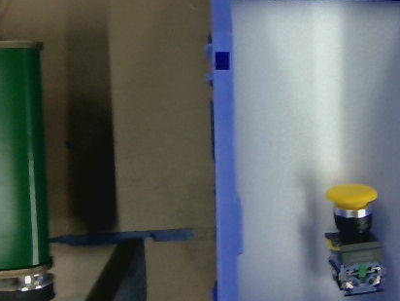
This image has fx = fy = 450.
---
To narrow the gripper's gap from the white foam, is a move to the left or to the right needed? Right
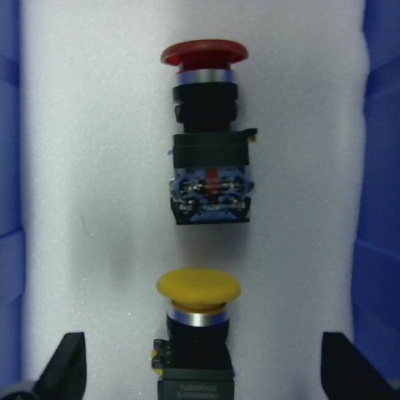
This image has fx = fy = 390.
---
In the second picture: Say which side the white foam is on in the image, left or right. Left
